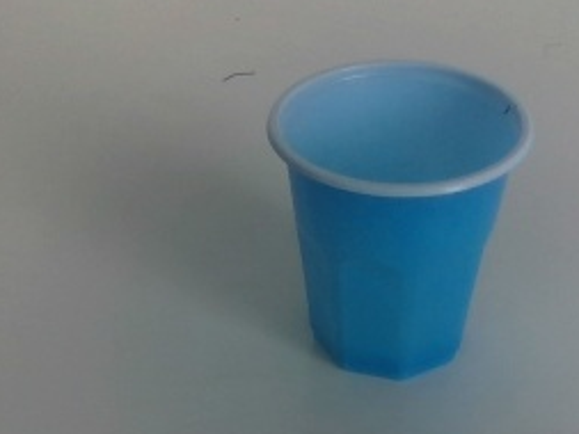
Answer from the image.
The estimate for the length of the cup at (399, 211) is 9.1 cm.
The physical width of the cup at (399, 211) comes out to 5.8 cm.
